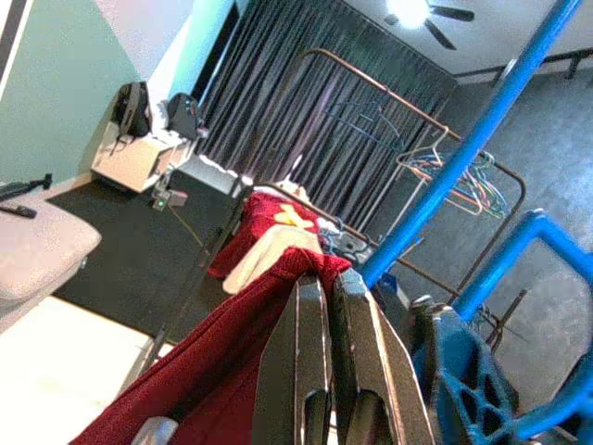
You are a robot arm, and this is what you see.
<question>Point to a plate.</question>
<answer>Not in the image.</answer>
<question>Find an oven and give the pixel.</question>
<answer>Not in frame.</answer>
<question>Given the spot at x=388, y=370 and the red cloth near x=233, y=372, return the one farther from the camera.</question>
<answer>The red cloth near x=233, y=372.</answer>
